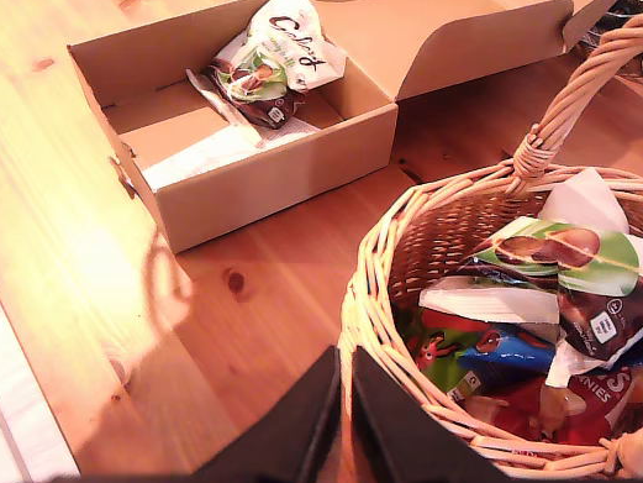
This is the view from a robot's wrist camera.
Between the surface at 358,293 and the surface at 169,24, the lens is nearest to the surface at 358,293.
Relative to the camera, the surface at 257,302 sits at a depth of 0.408 m.
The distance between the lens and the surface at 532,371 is 0.278 m.
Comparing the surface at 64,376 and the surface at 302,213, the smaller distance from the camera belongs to the surface at 64,376.
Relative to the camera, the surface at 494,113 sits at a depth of 0.540 m.
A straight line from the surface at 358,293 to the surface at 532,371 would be 0.096 m long.
